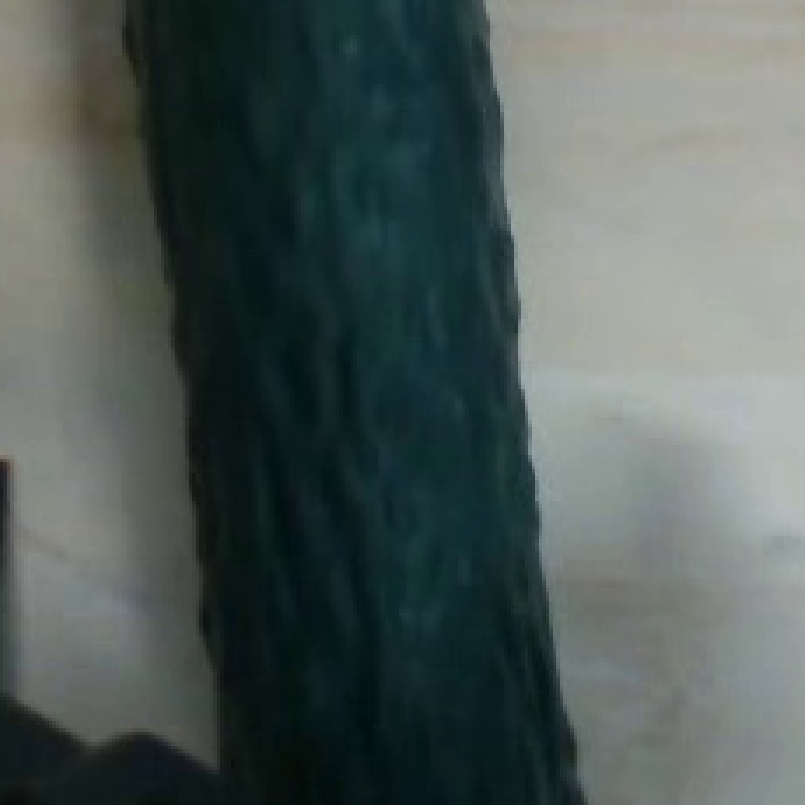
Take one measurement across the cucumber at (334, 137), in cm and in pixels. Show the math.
Real size ≈ 3.6 cm
Edge pixels: (147, 159), (499, 119)
Size in the image = √((499 − 147)² + (159 − 119)²) = 354 px
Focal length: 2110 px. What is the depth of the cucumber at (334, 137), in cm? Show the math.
Distance = focal length × real size ÷ size in the image = 2110 × 3.6 ÷ 354 = 21.5 cm
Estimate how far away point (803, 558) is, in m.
0.231
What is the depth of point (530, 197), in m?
0.240
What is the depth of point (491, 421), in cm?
20.2
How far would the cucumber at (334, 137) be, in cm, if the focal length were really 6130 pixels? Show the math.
Distance = focal length × real size ÷ size in the image = 6130 × 3.6 ÷ 354 = 62.3 cm
